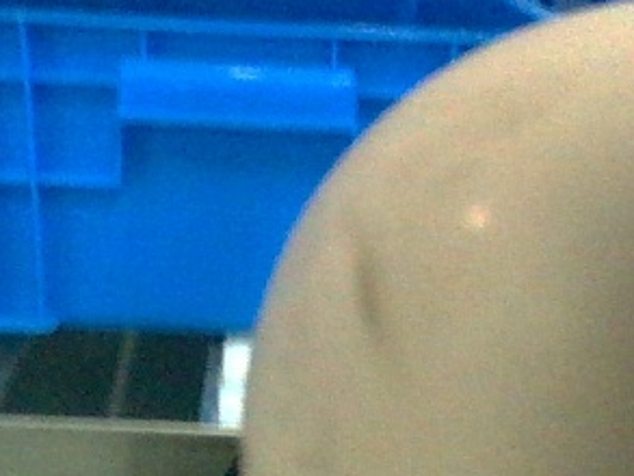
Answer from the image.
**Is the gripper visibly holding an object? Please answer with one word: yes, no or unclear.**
Unclear

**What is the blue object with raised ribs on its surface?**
It appears to be a plastic crate or storage bin.

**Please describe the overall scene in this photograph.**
A large, smooth, beige object with a curved edge fills the right side of the view, with a small bright highlight and a faint dark mark on its surface. Behind it is a blue plastic crate with raised ribs, and dark and pale areas are visible at the lower left. The image is somewhat blurry and grainy.

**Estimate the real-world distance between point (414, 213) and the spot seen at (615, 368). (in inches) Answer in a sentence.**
The estimated distance from the spot seen at (615, 368) to point (414, 213) is 0.8 in.

